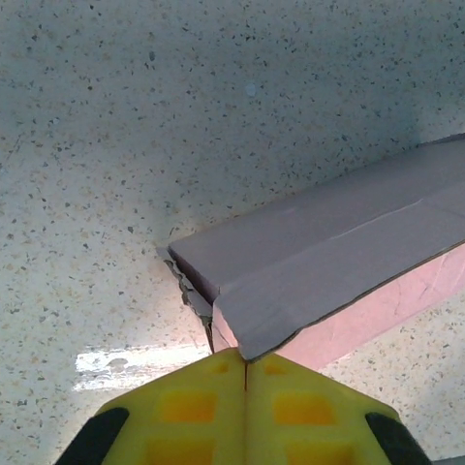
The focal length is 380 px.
In the gripper's frame of reference, is the paper box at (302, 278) up or down from the jaws' axis, and how much? In cm, please. No need to be exact.

up: 2

The paper box is to the right of the end effector, true? Reply YES or NO.

YES

